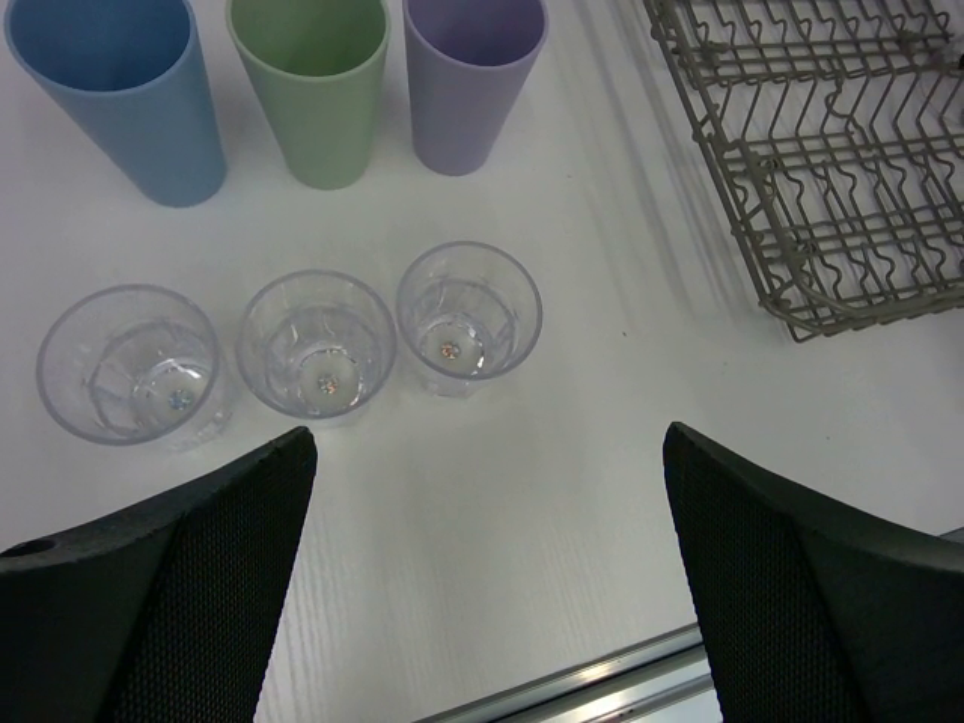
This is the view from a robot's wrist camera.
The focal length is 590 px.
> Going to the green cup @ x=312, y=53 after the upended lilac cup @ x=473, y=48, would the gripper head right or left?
left
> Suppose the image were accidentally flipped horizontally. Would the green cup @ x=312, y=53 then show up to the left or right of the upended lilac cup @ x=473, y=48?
right
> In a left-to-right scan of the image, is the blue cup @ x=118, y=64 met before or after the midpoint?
before
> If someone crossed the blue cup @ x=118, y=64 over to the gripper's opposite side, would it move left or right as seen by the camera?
right
